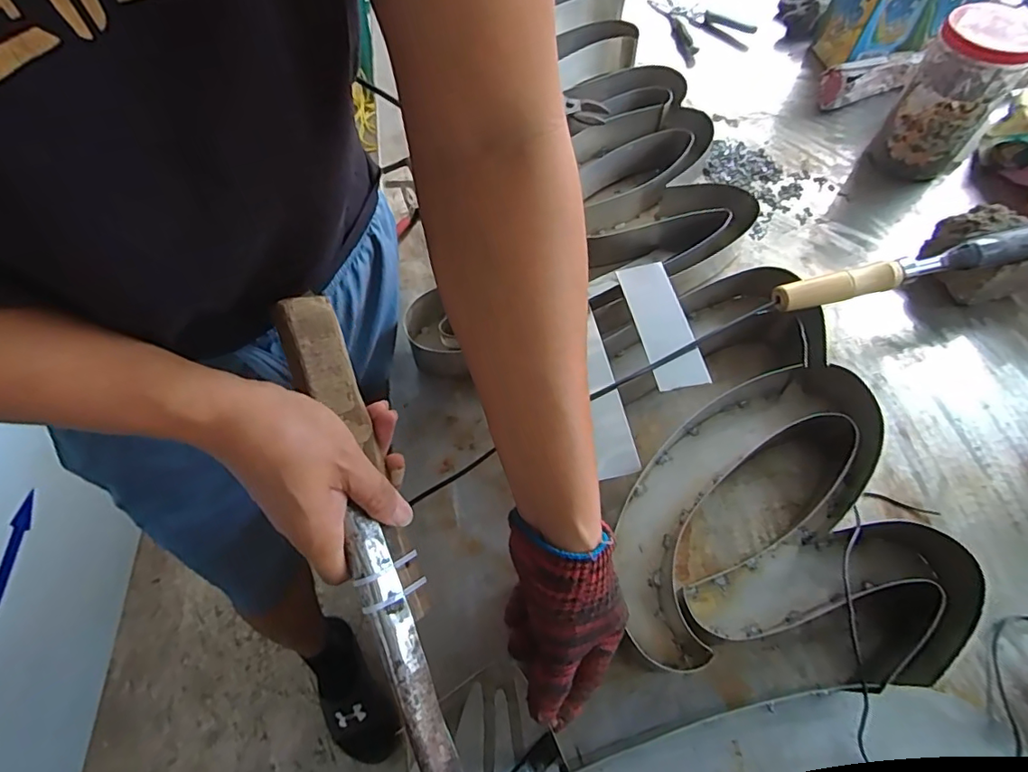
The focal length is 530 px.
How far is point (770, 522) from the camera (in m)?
0.43
